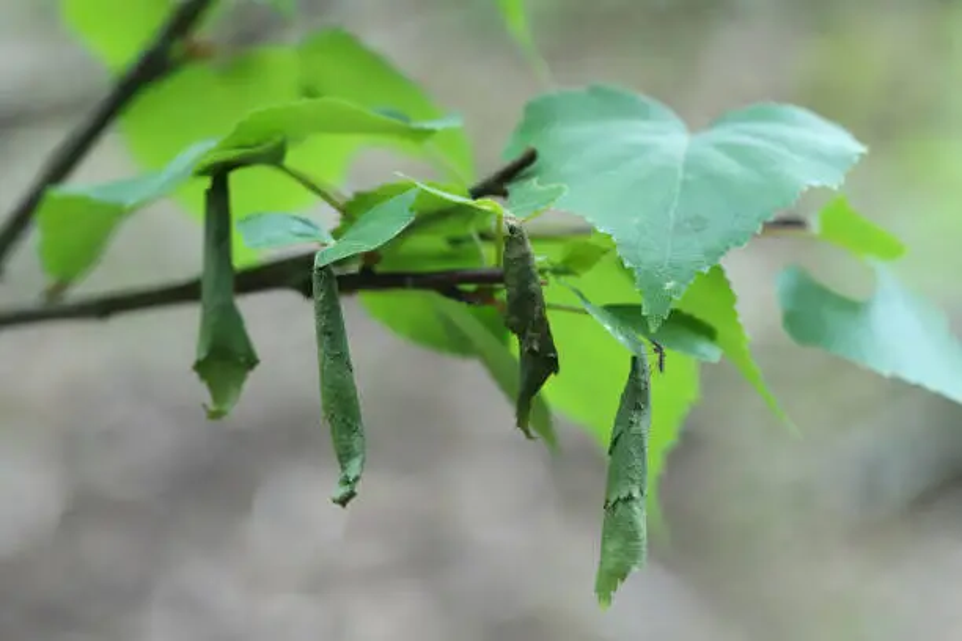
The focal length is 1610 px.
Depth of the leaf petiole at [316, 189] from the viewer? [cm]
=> Looks like 24.4 cm.
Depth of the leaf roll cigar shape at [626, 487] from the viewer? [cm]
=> Looks like 20.0 cm.
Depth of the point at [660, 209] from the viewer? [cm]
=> Looks like 20.7 cm.
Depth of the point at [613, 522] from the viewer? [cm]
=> Looks like 20.0 cm.
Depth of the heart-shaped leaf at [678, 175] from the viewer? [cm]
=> Looks like 21.5 cm.
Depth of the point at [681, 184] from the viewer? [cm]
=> Looks like 21.3 cm.
